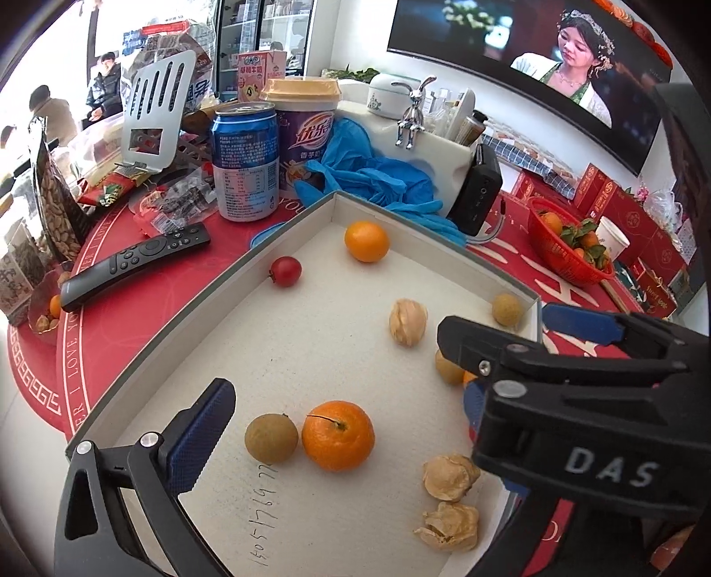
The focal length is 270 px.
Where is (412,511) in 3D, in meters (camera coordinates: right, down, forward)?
(0.035, 0.114, 0.114)

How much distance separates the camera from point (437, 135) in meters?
0.23

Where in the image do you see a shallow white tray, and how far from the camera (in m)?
[426, 250], 0.227 m

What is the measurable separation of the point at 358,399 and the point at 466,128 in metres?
0.26

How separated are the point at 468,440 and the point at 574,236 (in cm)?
30.3

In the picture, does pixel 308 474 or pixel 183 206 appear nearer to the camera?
pixel 308 474

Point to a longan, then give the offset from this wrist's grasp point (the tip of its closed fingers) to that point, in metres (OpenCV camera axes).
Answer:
(271, 436), offset (-0.035, 0.026, -0.020)

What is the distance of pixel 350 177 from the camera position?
24.5 centimetres

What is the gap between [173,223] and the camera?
219mm

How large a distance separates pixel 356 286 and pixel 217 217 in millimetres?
166

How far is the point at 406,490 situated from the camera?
0.399ft

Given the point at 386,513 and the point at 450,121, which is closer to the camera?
the point at 386,513

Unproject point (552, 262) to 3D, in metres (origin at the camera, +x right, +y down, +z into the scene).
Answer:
(0.262, -0.052, 0.276)

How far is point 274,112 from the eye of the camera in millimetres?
186

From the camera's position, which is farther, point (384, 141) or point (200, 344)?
point (384, 141)

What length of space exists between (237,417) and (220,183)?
0.20 m

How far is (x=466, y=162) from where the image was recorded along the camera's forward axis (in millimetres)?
230

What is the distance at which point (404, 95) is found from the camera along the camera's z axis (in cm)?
20.3

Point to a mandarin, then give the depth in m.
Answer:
[337, 435], 0.109 m

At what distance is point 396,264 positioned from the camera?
232mm

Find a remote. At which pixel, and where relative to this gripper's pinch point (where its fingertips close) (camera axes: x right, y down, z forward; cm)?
[133,262], offset (-17.9, -6.9, 4.3)
